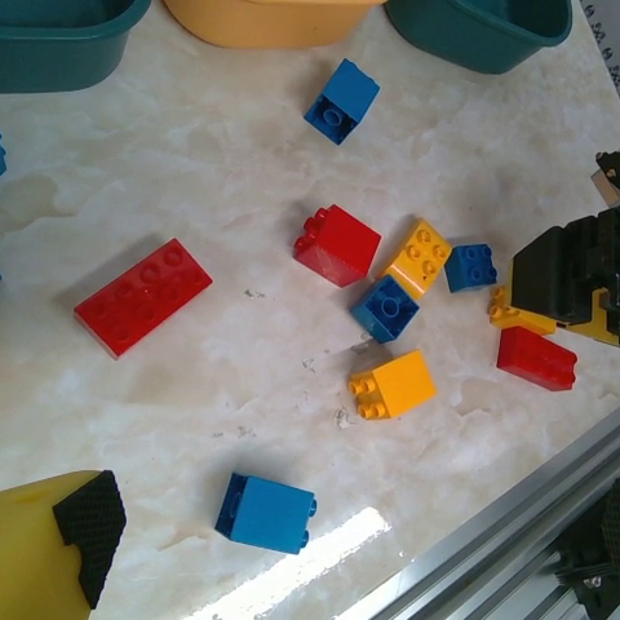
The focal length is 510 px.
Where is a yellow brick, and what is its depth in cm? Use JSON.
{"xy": [398, 386], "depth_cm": 31.0}
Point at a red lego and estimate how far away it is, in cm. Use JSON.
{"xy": [142, 297], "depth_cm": 26.1}
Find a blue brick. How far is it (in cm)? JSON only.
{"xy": [349, 93], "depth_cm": 33.9}
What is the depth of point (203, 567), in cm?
26.6
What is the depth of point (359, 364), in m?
0.336
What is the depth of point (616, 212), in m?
0.297
